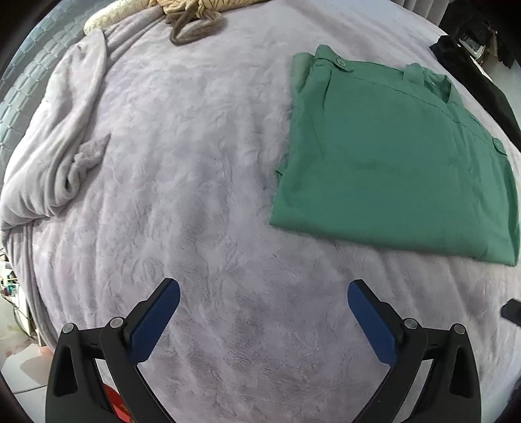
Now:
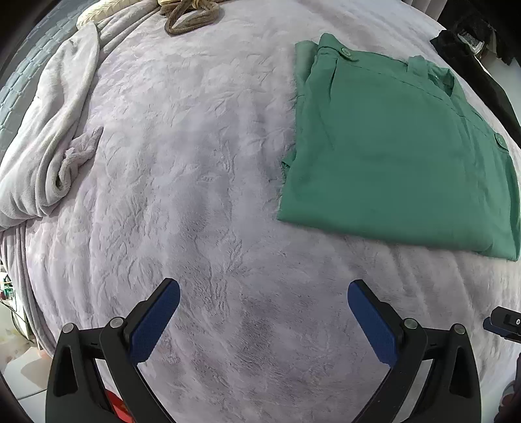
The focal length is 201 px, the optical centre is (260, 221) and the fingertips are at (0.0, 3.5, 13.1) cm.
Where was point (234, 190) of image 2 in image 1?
[232, 197]
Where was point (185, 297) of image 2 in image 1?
[184, 294]
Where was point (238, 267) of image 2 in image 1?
[233, 268]
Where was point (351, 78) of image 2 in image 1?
[345, 89]
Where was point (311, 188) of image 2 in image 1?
[303, 195]
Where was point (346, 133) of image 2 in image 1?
[337, 142]
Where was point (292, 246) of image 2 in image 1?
[284, 249]
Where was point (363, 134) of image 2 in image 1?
[354, 144]
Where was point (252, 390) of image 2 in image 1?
[243, 386]
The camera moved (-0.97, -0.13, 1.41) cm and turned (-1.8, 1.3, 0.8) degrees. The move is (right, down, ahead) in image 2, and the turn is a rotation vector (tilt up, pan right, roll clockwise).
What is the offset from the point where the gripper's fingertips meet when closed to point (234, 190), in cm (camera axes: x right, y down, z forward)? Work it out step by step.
Match in image 1: (232, 197)
Lens distortion: small
Without the rotation = (232, 197) rotated by (1.8, -1.3, -0.8) degrees = (227, 191)
Parallax in x = 227 - 234 = -7 px, too small to triangulate
Depth ≈ 18.3 cm
Right of the camera = (x - centre x) * depth / focal length = (234 - 260) * 18.3 / 201 = -2.4 cm
Down from the camera = (y - centre y) * depth / focal length = (190 - 221) * 18.3 / 201 = -2.8 cm
From the fingertips = (right, down, depth) - fingertips = (-2.4, -2.8, 18.3) - (0.0, 3.5, 13.1) = (-2.4, -6.3, 5.2) cm
Would closing now pinch that exact spot? no
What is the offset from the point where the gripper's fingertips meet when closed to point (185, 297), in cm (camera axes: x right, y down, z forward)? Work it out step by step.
Match in image 1: (184, 294)
Lens distortion: too large to triangulate
Depth ≈ 16.0 cm
Right of the camera ≈ -6.6 cm
Down from the camera ≈ 6.7 cm
From the fingertips = (right, down, depth) - fingertips = (-6.6, 6.7, 16.0) - (0.0, 3.5, 13.1) = (-6.6, 3.2, 2.9) cm
Would closing now pinch that exact spot? no
